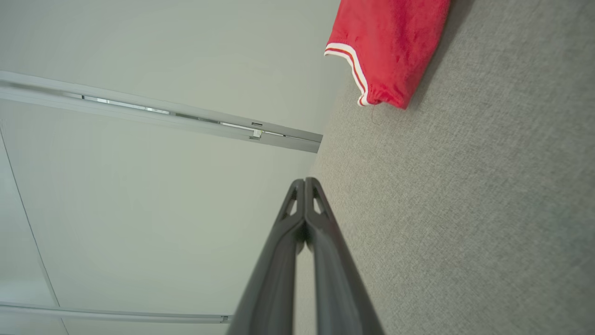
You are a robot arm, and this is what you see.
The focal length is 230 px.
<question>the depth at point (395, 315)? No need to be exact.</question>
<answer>Looks like 18 cm.</answer>
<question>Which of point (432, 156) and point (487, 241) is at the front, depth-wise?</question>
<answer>Point (487, 241) is nearer.</answer>
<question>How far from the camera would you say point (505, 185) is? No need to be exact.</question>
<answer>The camera is 12 cm from point (505, 185).</answer>
